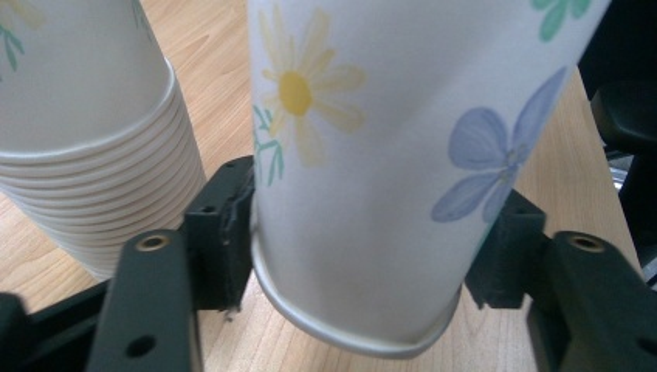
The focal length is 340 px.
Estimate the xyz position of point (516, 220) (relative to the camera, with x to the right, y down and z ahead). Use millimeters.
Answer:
(40, 7, 71)

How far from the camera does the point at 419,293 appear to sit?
0.070 metres

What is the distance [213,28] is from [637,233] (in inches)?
19.12

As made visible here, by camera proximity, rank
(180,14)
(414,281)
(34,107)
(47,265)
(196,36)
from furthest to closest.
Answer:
1. (180,14)
2. (196,36)
3. (47,265)
4. (34,107)
5. (414,281)

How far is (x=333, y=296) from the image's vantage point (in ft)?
0.234

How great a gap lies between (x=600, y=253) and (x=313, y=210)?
57 mm

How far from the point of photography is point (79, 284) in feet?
0.565

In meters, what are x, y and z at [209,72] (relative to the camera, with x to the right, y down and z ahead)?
(-0.108, -0.104, 0.306)

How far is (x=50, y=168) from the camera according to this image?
0.102m

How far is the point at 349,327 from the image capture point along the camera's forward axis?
7.7 cm

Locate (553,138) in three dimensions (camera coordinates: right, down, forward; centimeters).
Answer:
(19.4, -4.1, 28.8)

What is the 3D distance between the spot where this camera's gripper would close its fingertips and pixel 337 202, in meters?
0.054

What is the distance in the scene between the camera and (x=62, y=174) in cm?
10.5

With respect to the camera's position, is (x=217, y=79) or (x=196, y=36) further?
(x=196, y=36)

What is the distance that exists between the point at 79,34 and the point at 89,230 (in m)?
0.074

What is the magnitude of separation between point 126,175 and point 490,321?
185 mm

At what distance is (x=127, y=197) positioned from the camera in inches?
4.85

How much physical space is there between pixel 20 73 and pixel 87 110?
0.017 m

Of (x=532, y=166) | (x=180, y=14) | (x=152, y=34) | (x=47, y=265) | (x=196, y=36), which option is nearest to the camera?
(x=152, y=34)

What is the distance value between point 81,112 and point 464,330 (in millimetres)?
189

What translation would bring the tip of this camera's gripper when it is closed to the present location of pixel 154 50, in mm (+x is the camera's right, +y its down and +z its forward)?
(-70, -49, 4)

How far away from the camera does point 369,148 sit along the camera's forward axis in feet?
0.168

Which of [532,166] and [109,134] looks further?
[532,166]

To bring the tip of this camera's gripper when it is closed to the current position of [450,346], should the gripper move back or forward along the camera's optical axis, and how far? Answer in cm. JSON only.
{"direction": "forward", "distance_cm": 5.7}

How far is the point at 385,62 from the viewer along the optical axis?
1.72 inches

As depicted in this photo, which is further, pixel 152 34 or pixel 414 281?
pixel 152 34

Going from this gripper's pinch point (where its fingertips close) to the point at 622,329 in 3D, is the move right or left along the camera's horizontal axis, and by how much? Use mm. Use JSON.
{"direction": "right", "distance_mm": 34}
